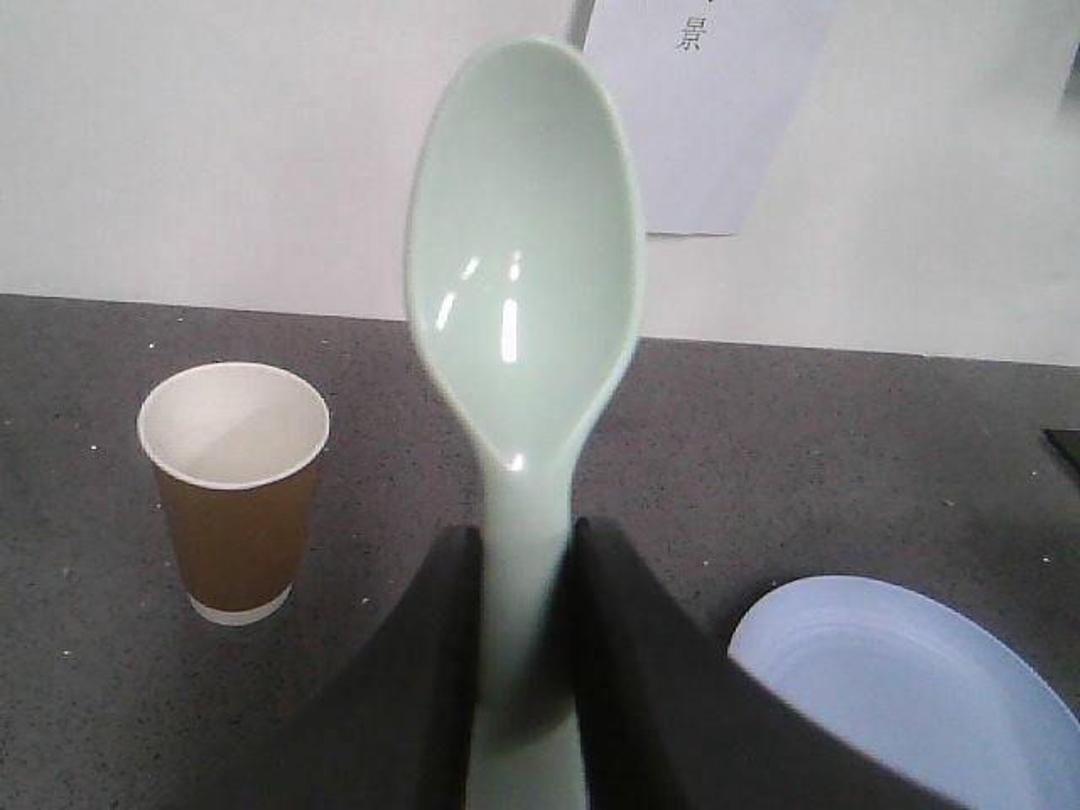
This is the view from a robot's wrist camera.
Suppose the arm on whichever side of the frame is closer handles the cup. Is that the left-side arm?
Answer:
yes
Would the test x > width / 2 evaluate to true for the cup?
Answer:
no
